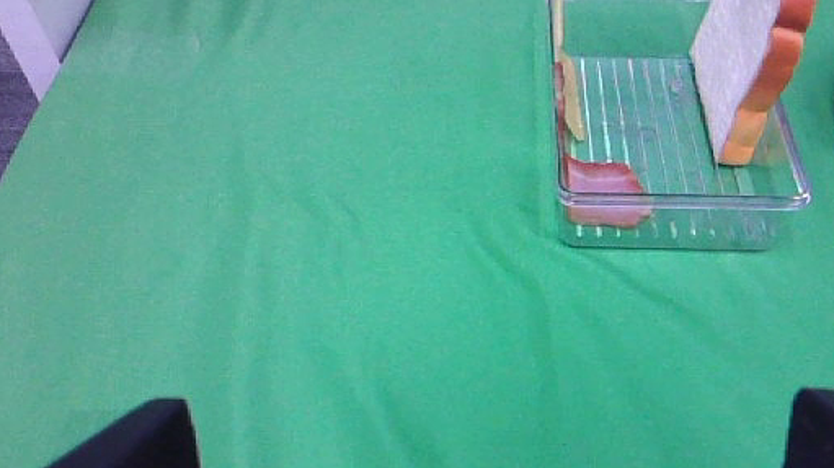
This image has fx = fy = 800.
**Question:** Say left or right: where is the gripper relative to the bread slice at column 748, row 44 in the picture?
**Answer:** left

**Question:** To bring the bread slice at column 748, row 44 over to the green cloth at column 490, row 444, does the robot need to move it down or up in the image?
**Answer:** down

**Question:** Which way must the green cloth at column 490, row 444 move to reach the bread slice at column 748, row 44, left or right?
**Answer:** right

